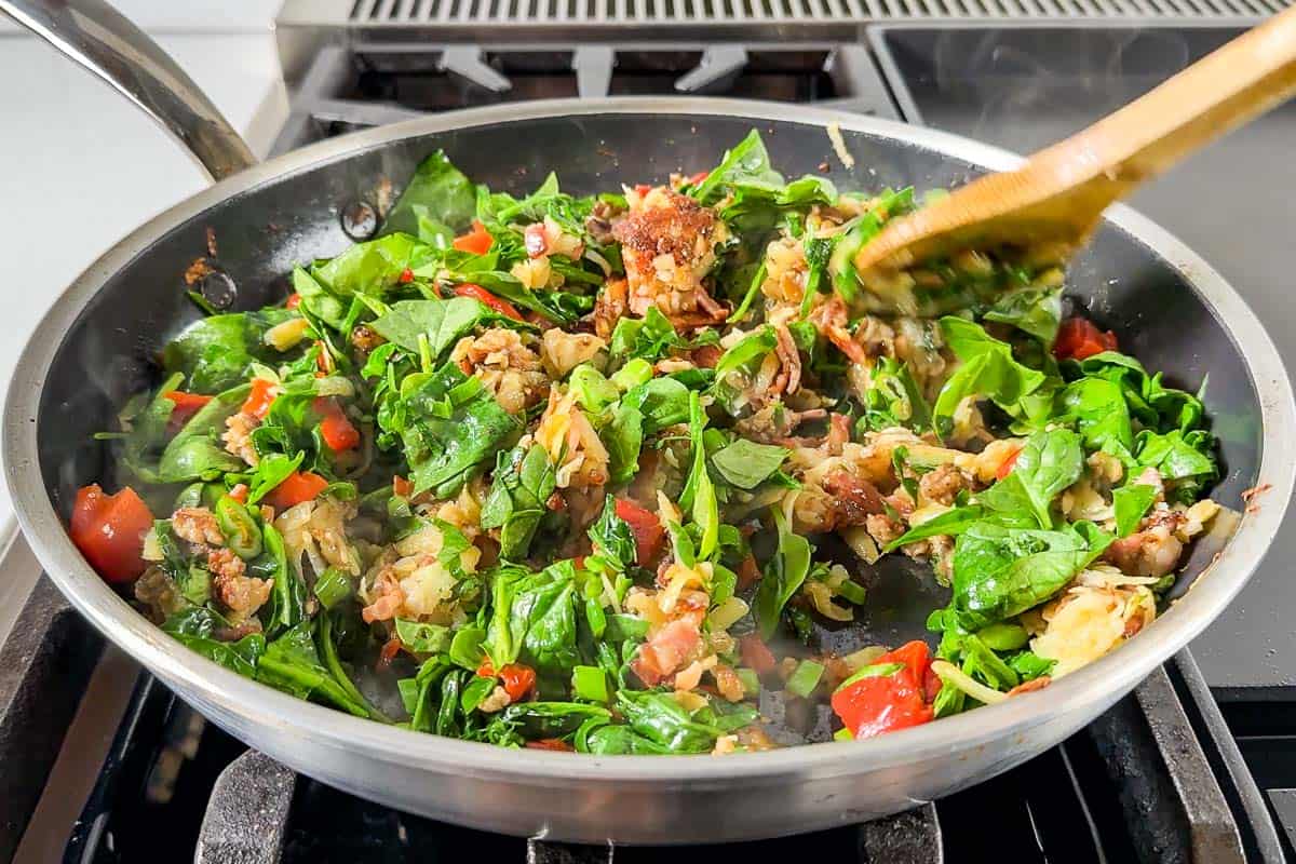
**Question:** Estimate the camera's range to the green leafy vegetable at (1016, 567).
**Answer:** approx. 34.3 centimeters

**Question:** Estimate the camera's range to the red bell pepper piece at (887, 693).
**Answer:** approx. 32.6 centimeters

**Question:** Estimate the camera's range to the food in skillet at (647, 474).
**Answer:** approx. 36.8 centimeters

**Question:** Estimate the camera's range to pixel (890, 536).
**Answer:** approx. 36.8 centimeters

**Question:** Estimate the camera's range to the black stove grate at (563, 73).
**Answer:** approx. 54.8 centimeters

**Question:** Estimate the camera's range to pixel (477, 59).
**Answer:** approx. 53.3 centimeters

